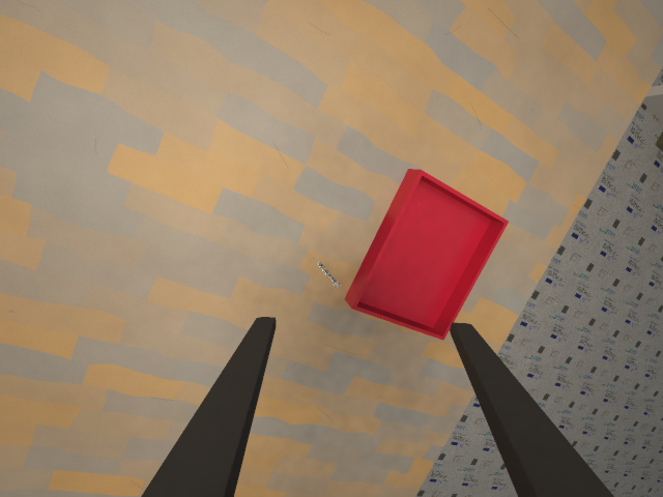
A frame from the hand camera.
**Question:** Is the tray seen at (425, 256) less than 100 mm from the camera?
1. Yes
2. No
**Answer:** 2.

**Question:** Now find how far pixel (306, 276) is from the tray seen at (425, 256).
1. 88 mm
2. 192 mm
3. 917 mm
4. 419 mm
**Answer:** 1.

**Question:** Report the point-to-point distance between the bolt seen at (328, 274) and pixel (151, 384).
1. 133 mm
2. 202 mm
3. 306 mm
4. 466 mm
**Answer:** 1.

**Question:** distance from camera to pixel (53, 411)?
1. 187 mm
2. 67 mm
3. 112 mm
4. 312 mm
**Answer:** 1.

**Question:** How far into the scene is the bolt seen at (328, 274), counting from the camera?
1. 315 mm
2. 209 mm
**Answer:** 2.

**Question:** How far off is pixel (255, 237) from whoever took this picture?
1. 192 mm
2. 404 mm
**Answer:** 1.

